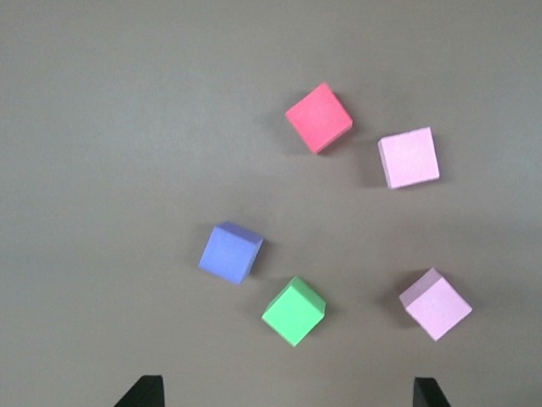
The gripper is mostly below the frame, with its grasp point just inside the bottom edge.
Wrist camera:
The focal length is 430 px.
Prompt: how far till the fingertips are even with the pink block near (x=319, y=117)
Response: 37 centimetres

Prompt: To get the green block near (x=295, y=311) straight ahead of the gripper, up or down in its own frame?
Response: down

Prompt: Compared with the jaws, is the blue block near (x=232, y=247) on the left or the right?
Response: left

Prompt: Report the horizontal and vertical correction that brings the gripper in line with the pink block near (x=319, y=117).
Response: right 2 centimetres, up 18 centimetres

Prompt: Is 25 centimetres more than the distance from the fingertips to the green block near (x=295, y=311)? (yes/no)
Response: no

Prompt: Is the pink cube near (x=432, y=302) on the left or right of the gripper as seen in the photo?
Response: right

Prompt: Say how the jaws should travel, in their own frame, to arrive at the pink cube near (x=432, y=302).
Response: right 16 centimetres, down 5 centimetres, forward 38 centimetres

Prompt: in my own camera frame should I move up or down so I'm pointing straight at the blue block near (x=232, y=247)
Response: up

